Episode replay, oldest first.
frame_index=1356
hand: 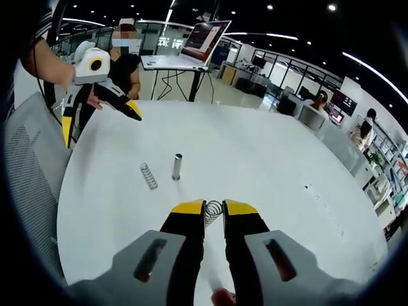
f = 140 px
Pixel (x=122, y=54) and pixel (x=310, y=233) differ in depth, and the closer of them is pixel (x=310, y=233).
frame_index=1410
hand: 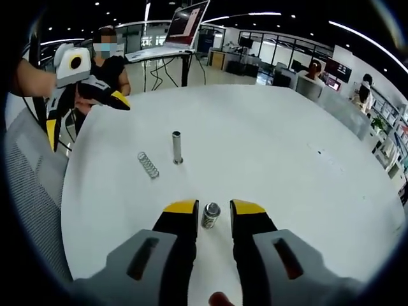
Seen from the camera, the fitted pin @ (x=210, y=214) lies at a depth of 11.7 cm.
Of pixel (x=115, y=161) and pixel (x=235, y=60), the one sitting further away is pixel (x=235, y=60).
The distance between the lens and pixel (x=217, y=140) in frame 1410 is 28.4 cm.
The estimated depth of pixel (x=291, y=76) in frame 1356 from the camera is 398.2 cm.
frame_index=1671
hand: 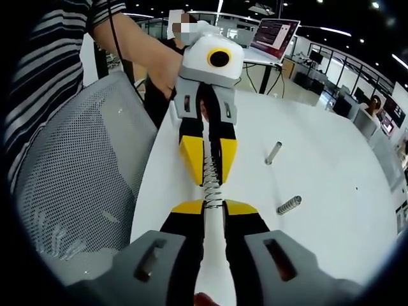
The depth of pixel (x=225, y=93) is 17.3 cm.
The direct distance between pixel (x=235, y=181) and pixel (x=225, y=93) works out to 15.4 cm.
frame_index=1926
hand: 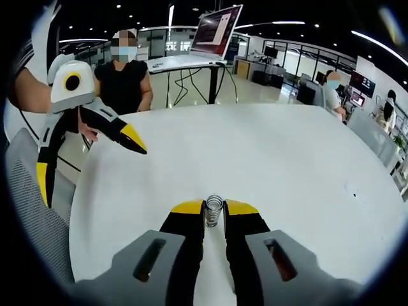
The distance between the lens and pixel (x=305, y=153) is 29.9 cm.
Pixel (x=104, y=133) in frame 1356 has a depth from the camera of 27.9 cm.
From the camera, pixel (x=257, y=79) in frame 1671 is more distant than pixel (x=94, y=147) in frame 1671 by 250.0 cm.
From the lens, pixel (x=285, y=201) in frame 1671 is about 21.2 cm away.
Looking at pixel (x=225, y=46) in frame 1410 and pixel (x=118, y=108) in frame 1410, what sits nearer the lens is pixel (x=118, y=108) in frame 1410.
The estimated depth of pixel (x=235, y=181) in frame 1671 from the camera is 24.0 cm.
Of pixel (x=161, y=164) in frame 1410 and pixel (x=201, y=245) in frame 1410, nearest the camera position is pixel (x=201, y=245) in frame 1410.
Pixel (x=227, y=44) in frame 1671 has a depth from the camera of 11.8 cm.
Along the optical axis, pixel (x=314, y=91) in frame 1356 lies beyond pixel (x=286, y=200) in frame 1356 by 313.9 cm.
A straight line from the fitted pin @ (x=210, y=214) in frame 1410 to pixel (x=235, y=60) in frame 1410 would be 498.6 cm long.
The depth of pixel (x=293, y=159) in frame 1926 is 27.4 cm.
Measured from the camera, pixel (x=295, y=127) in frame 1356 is 78.2 cm away.
